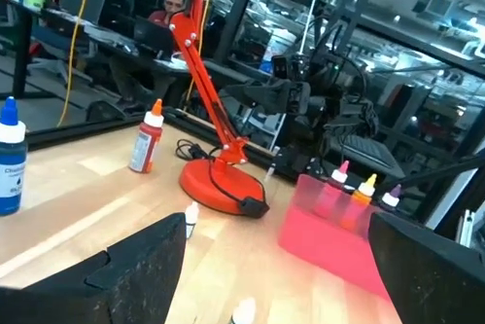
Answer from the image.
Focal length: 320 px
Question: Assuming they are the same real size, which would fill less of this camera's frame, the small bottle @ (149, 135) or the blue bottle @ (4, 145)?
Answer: The small bottle

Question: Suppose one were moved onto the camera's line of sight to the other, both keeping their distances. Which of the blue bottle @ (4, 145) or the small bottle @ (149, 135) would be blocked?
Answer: The small bottle

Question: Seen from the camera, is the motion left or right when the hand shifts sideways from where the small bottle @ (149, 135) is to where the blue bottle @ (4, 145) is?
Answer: Left

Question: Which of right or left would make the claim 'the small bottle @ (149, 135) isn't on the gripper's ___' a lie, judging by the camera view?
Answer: Left

